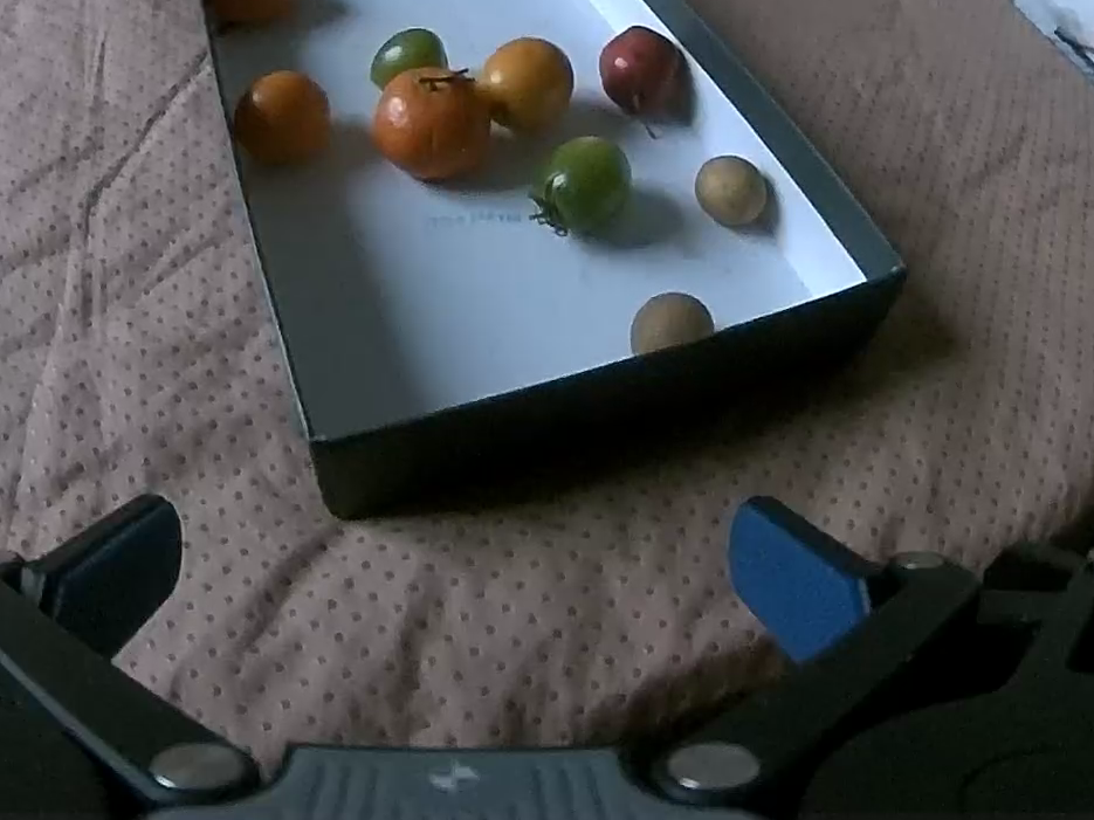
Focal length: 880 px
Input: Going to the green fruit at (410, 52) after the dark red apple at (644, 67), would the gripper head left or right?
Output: Left
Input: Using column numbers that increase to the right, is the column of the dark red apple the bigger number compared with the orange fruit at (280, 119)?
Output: Yes
